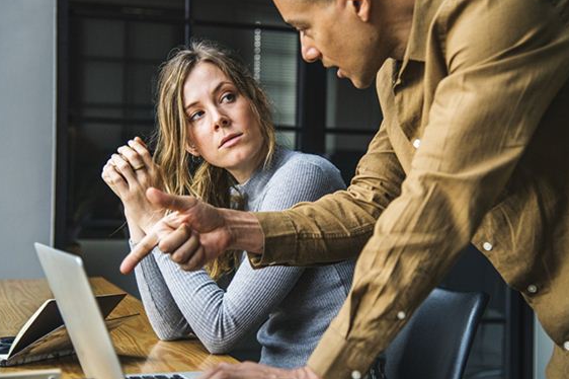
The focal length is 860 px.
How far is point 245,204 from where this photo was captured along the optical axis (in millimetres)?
2140

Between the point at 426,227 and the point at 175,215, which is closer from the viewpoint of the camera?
the point at 426,227

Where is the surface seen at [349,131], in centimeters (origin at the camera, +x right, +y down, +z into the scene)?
(32, -28, 417)

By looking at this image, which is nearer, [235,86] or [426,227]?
[426,227]

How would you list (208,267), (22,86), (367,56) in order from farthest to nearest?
(22,86) → (208,267) → (367,56)

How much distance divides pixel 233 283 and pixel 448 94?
839 mm

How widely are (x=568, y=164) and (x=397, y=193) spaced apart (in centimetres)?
38

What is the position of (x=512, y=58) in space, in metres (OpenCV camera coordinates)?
(0.28, -0.16, 1.07)

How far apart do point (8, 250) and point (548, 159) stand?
295 centimetres

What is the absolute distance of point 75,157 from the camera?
154 inches

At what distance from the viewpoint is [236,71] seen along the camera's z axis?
2.20 m

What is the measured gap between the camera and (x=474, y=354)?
167 inches

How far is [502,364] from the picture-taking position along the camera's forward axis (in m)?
4.17

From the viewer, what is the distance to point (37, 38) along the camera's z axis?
148 inches

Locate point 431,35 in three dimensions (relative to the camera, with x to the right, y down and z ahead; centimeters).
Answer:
(20, -21, 118)

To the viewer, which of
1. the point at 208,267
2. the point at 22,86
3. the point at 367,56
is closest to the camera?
the point at 367,56

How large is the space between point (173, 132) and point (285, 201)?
0.41m

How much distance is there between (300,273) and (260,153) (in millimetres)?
406

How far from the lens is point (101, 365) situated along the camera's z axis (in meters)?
1.20

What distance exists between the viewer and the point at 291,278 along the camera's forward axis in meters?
1.78

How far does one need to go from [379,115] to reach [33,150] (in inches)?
65.4

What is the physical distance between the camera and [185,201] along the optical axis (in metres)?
1.30

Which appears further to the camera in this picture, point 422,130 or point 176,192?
point 176,192
